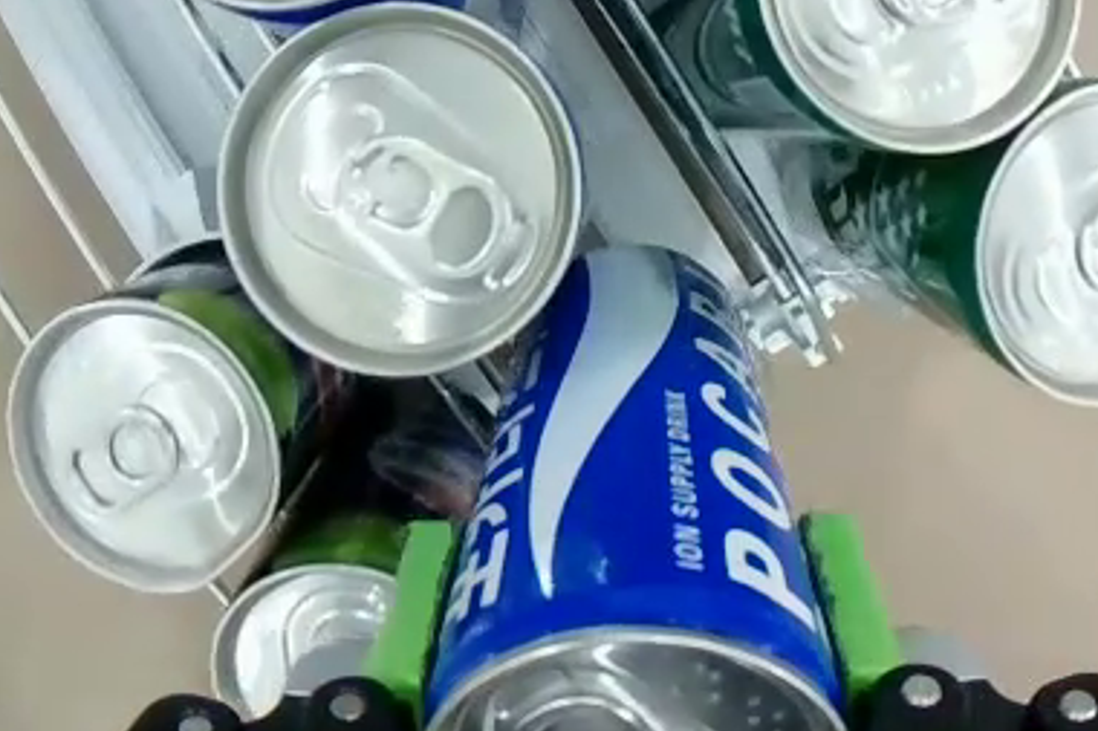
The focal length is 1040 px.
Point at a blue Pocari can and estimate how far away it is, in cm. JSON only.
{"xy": [637, 729], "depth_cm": 10.1}
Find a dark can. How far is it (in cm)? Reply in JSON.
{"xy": [1084, 244], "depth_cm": 15.1}
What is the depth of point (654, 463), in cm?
12.8
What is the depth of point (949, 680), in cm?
10.2
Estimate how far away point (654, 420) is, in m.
0.138
